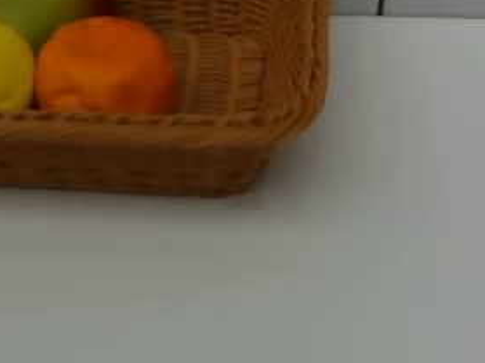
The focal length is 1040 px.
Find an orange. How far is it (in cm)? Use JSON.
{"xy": [106, 63], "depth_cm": 53.2}
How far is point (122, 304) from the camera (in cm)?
51.0
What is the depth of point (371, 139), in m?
0.594
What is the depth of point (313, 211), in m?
0.554
